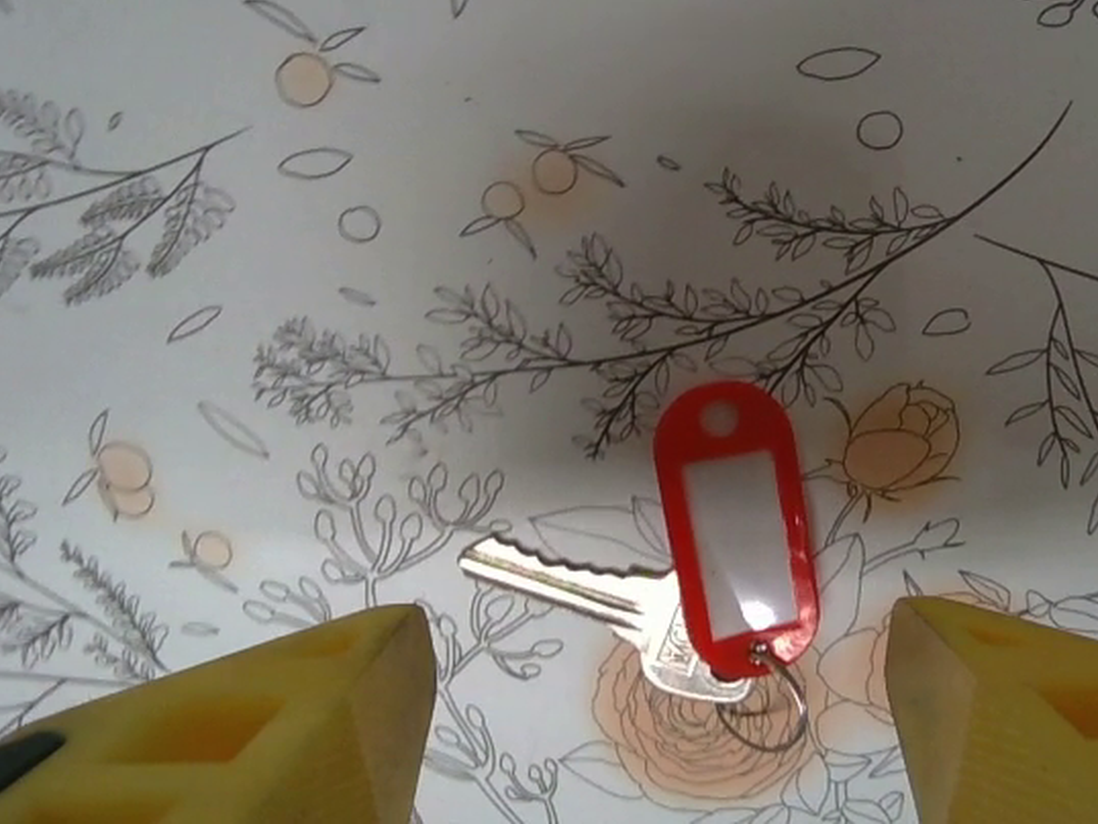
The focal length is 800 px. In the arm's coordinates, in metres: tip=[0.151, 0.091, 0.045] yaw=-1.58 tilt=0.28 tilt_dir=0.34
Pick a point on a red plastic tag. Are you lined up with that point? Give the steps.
Red plastic tag: pixel (737, 529)
Spot straight below the gripper: (678, 517)
Offset right in the picture ≈ 0.009 m
Offset up in the picture ≈ -0.002 m
Picture right, in the arm's axes = (cos(yaw), sin(yaw)) = (cos(-1.58), sin(-1.58)) = (-0.009, -1.000)
Picture up, in the arm's axes = (-sin(yaw), cos(yaw)) = (1.000, -0.009)
Move = offset right × picture right + offset up × picture up = 0.009 × (-0.009, -1.000) + (-0.002) × (1.000, -0.009) = (-0.002, -0.009) m
Goal = tip + move = (0.151, 0.091) + (-0.002, -0.009) = (0.149, 0.082) m
Distance to move = √((-0.002)² + (-0.009)²) = 0.009 m
Lined up (within 0.02 m)? 0.009 < 0.02, so yes
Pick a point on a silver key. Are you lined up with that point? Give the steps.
Silver key: pixel (574, 586)
Spot straight below the gripper: (678, 517)
Offset right in the picture ≈ -0.018 m
Offset up in the picture ≈ -0.014 m
Picture right, in the arm's axes = (cos(yaw), sin(yaw)) = (cos(-1.58), sin(-1.58)) = (-0.009, -1.000)
Picture up, in the arm's axes = (-sin(yaw), cos(yaw)) = (1.000, -0.009)
Move = offset right × picture right + offset up × picture up = -0.018 × (-0.009, -1.000) + (-0.014) × (1.000, -0.009) = (-0.014, 0.018) m
Goal = tip + move = (0.151, 0.091) + (-0.014, 0.018) = (0.137, 0.109) m
Distance to move = √((-0.014)² + 0.018²) = 0.023 m
Lined up (within 0.02 m)? 0.023 ≥ 0.02, so no
